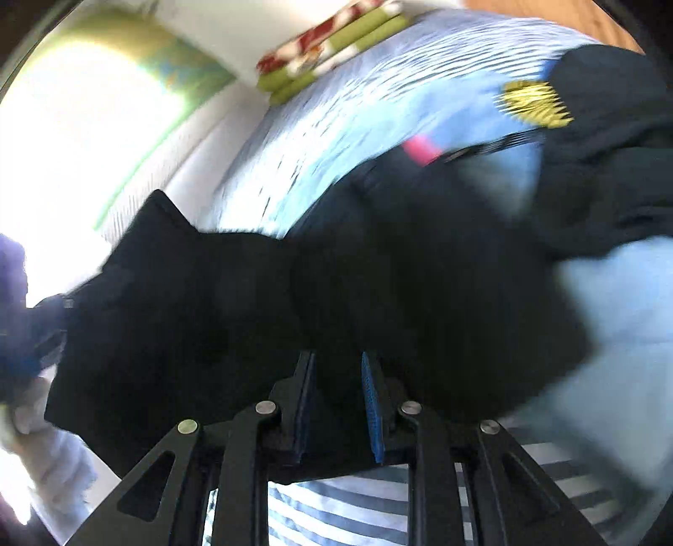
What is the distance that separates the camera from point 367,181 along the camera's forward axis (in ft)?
0.661

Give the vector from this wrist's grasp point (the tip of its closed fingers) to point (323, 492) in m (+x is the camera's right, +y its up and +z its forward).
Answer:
(-0.012, -0.098, 0.011)

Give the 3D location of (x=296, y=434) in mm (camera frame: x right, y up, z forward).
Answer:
(-13, -42, 69)

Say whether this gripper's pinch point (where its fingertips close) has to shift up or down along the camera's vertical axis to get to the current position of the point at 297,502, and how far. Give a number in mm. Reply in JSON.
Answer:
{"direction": "down", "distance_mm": 119}

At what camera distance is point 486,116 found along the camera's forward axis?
16.7cm

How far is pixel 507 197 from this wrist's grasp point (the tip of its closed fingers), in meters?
0.141

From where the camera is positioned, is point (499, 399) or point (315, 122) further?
point (315, 122)

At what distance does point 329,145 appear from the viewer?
0.341m

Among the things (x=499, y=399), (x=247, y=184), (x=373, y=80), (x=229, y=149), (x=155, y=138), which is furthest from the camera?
(x=229, y=149)

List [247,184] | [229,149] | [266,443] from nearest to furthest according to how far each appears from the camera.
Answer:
1. [266,443]
2. [247,184]
3. [229,149]

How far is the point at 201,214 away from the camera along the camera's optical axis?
3.229 feet

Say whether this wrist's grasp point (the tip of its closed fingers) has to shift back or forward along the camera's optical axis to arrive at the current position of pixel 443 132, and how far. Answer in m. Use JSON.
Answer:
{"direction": "forward", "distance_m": 0.064}

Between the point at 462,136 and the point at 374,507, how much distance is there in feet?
0.927

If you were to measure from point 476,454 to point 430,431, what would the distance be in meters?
0.016

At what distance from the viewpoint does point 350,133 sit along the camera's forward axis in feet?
1.001

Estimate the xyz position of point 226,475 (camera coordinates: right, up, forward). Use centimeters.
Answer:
(-2.6, -4.2, 4.6)

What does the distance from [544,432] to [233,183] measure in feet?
3.078

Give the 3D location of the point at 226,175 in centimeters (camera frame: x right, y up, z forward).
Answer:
(-53.0, 55.2, 105.0)

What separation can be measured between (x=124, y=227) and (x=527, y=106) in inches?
44.41

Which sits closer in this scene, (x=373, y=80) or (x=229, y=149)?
(x=373, y=80)

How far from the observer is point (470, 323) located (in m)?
0.122

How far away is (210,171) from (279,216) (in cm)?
107.8

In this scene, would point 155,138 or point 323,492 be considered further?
point 155,138

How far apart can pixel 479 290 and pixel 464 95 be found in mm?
220

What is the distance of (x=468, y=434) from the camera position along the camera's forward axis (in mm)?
65

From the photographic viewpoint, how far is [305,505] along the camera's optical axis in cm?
14.1

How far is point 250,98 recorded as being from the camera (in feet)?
4.403
